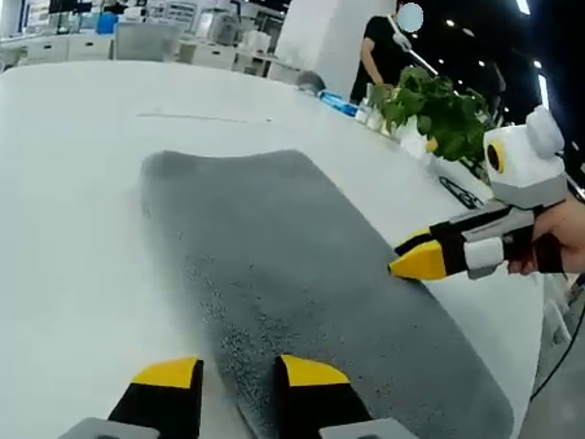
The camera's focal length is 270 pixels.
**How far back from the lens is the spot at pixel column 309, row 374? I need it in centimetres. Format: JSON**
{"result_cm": 9.0}

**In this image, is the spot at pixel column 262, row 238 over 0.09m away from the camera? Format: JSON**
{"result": true}

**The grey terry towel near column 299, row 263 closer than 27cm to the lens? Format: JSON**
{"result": true}

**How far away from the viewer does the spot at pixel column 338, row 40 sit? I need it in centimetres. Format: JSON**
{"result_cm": 276.2}

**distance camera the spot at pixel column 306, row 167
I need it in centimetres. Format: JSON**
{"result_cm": 28.7}

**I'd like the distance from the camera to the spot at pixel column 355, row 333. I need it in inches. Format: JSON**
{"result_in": 5.8}

